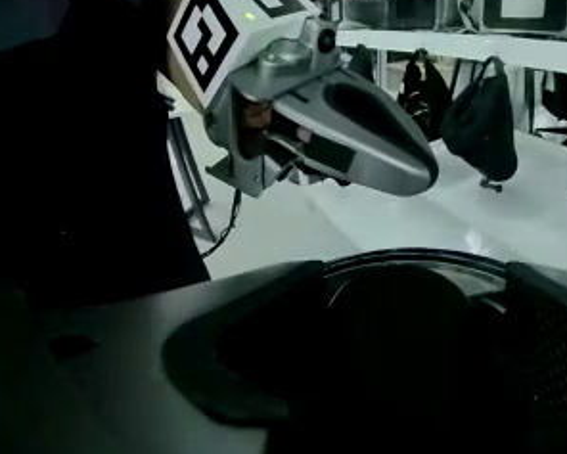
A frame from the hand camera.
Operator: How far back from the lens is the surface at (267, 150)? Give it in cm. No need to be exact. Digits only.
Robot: 21
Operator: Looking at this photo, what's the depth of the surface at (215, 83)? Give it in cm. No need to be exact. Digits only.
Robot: 17
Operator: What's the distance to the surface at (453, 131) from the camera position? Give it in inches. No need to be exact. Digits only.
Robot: 17
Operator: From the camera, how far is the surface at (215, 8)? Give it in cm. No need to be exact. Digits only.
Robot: 15
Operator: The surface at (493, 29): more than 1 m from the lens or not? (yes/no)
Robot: No
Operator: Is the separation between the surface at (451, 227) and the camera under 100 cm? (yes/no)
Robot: Yes
